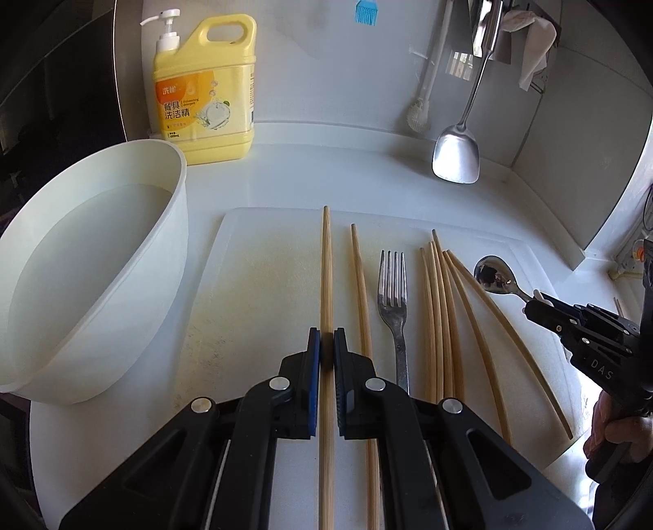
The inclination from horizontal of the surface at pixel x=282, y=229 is 2 deg.
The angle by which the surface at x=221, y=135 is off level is 89 deg.
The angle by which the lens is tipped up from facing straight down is 42 deg.
